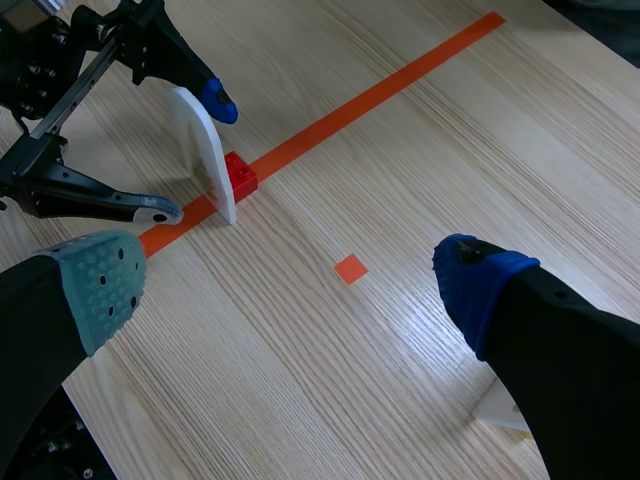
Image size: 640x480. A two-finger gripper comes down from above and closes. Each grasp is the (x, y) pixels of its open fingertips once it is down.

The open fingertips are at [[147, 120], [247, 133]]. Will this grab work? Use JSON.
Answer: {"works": true}

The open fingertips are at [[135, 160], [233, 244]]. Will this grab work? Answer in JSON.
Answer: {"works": false, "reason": "misses"}

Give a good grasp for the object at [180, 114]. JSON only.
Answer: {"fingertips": [[153, 104], [245, 179]]}

